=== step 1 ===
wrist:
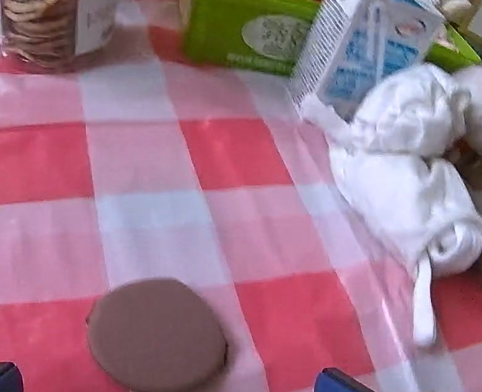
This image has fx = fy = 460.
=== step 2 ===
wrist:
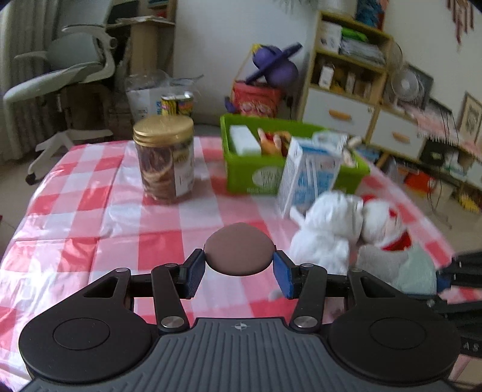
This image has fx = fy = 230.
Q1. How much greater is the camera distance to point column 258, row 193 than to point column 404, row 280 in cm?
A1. Approx. 20.1cm.

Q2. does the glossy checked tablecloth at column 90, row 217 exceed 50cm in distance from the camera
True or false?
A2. False.

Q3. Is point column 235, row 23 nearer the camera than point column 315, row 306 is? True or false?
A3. False.

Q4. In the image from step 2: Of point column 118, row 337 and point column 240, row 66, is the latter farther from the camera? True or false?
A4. True.

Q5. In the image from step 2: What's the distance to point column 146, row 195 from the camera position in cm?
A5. Approx. 31.7cm.

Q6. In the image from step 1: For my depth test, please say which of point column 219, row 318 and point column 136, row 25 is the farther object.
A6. Point column 136, row 25.

